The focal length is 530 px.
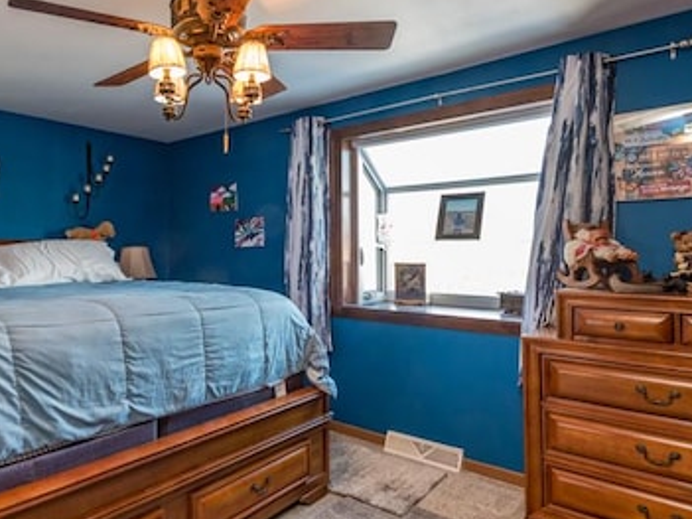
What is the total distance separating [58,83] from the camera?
294 centimetres

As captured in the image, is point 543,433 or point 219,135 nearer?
point 543,433

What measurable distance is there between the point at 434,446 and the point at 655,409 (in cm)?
132

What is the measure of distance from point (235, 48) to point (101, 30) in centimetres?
93

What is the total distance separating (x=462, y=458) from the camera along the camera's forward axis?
3285mm

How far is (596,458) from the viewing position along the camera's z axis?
2.46m

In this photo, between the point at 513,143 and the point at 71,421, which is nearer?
the point at 71,421

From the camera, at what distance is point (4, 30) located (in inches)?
86.0

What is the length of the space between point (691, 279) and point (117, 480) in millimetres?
2322

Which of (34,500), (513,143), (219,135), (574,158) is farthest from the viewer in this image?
(219,135)

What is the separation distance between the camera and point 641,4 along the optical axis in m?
2.59

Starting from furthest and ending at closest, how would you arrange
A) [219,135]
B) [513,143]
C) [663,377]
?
[219,135]
[513,143]
[663,377]

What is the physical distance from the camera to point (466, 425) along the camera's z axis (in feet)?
10.8

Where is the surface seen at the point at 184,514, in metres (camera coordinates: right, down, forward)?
(-0.63, 0.97, 1.96)

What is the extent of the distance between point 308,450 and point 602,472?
123 cm

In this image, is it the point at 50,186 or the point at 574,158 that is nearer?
the point at 574,158

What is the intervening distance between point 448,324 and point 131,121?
278 cm

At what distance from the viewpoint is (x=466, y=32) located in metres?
2.73

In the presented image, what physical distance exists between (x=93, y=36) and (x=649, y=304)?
105 inches

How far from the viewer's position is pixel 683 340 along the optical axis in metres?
2.33

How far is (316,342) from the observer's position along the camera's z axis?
2752 millimetres

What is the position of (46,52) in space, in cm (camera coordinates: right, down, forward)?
(-156, -108, 247)

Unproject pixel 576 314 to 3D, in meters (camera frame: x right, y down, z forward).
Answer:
(0.95, 0.23, 2.53)
